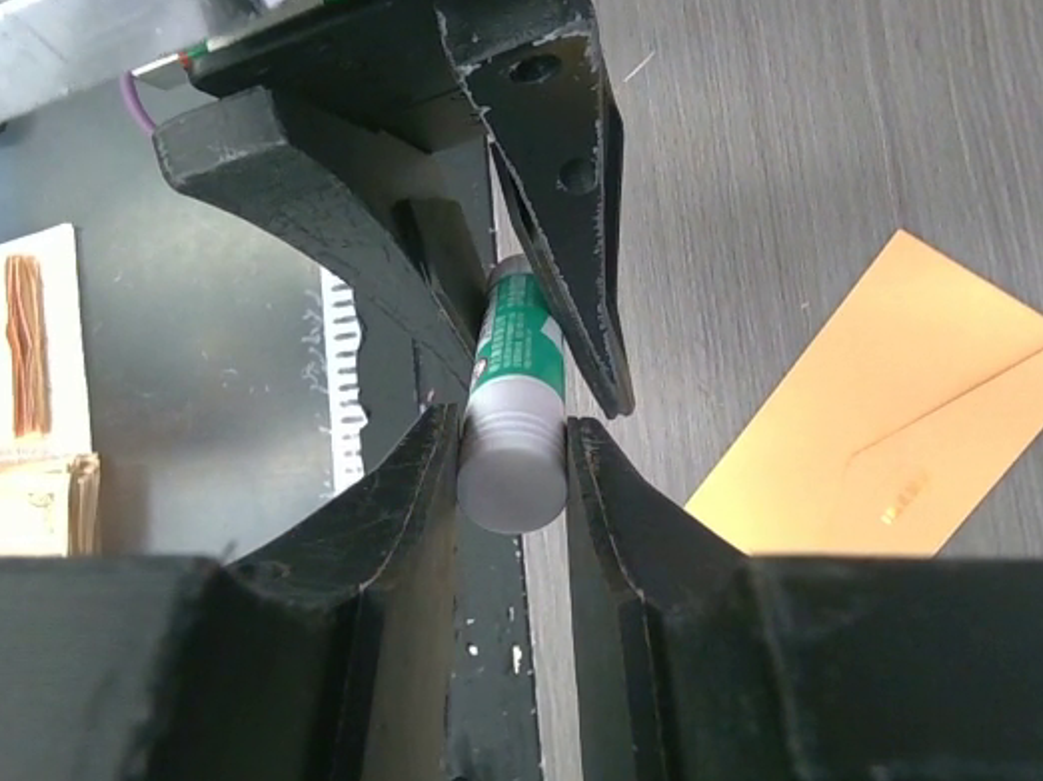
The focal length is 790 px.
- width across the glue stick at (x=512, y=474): 0.018m.
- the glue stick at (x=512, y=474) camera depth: 0.132m.
